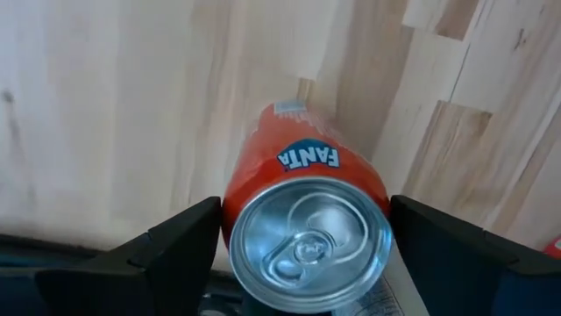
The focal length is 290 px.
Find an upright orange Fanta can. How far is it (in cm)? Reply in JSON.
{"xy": [306, 219], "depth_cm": 9.3}
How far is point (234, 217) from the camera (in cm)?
9.5
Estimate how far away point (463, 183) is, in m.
0.224
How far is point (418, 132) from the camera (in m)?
0.209
